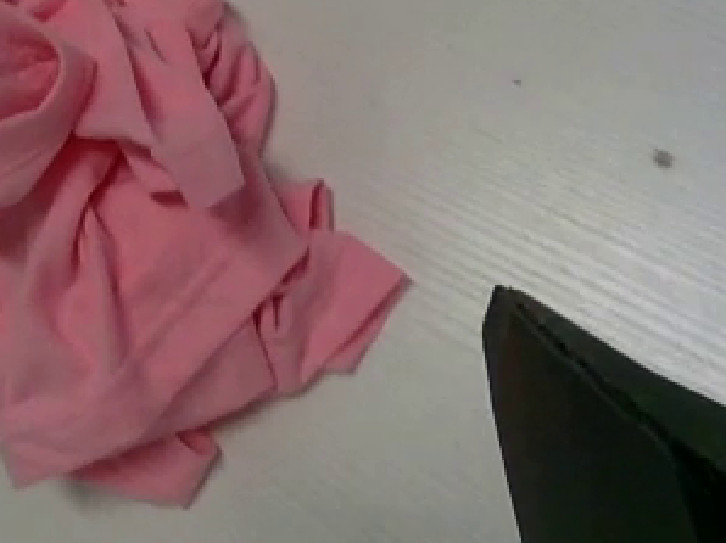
Please determine how far apart the point at column 471, row 205 and the point at column 605, row 327 are.
Options: 9.1 cm | 14.1 cm | 5.9 cm
Answer:
5.9 cm
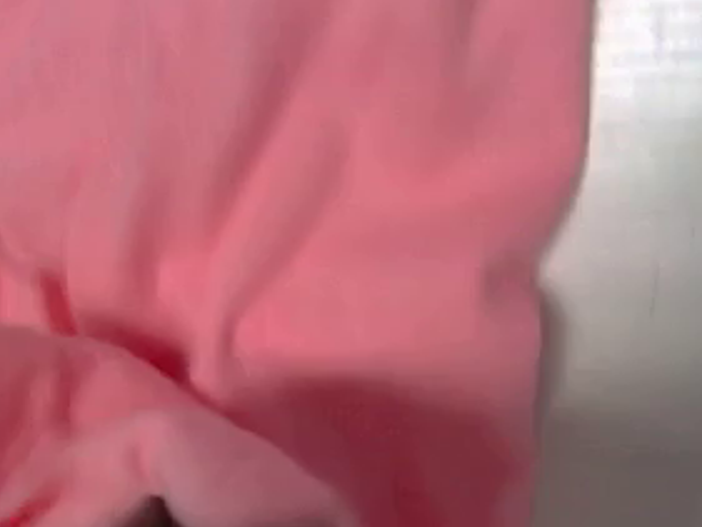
Please determine how far apart the point at column 61, row 253 and the point at column 468, row 353 are.
Options: 9.0 cm | 18.9 cm
Answer:
9.0 cm
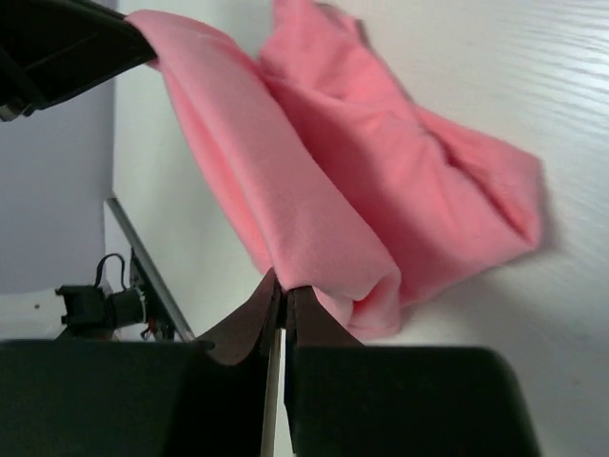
Please determine how far apart the point at column 380, row 268 and the point at column 356, row 274 are. [cm]
Answer:
1.7 cm
